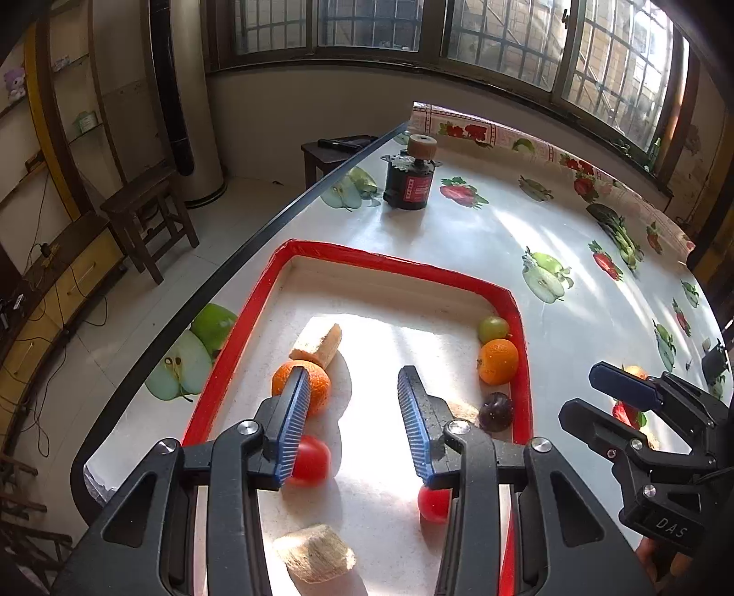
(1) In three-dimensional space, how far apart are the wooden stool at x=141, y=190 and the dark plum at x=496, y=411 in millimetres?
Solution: 1455 mm
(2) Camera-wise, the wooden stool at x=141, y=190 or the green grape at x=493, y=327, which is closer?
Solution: the green grape
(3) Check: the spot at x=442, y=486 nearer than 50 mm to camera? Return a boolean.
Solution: false
